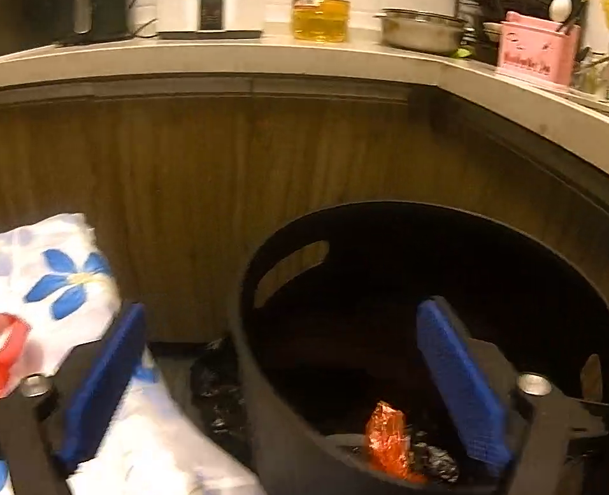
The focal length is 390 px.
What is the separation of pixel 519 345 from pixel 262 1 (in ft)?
2.974

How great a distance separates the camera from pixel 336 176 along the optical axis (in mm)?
756

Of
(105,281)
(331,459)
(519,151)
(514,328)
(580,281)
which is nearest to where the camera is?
(331,459)

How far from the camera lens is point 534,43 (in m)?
0.574

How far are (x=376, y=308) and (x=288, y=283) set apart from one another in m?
0.092

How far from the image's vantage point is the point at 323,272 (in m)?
0.295

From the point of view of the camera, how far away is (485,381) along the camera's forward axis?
0.079 metres

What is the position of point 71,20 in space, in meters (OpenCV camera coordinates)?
(-0.562, -0.537, 0.710)

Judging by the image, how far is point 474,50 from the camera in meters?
1.052

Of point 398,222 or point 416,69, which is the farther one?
point 416,69

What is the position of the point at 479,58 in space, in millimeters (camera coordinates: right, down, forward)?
(559, -571, 1042)

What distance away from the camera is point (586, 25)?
769mm

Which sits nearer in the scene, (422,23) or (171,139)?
(171,139)

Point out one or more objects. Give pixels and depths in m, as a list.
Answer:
- round black bin (304,488): 0.155 m
- flowered cloth (62,272): 0.300 m
- crumpled black bag (215,387): 0.780 m

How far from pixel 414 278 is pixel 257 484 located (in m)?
0.198

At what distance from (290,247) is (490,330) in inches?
7.03

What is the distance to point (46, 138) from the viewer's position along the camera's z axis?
62.2 cm

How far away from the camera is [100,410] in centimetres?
7.7
